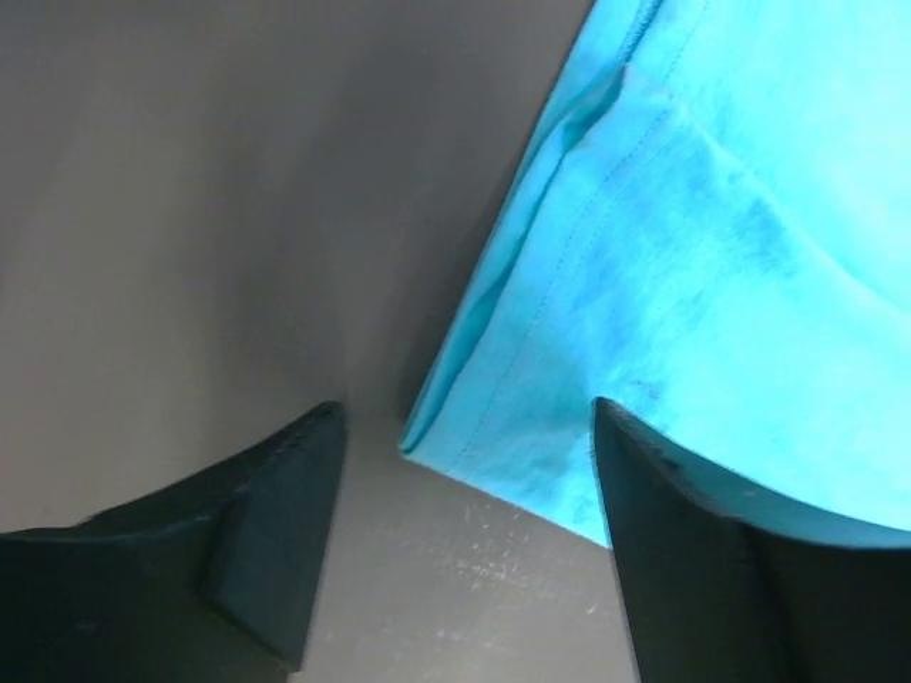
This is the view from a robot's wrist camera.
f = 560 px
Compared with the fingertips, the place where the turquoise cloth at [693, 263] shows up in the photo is higher.
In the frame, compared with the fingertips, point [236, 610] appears lower.
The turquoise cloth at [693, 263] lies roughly 0.076 meters from the fingertips.
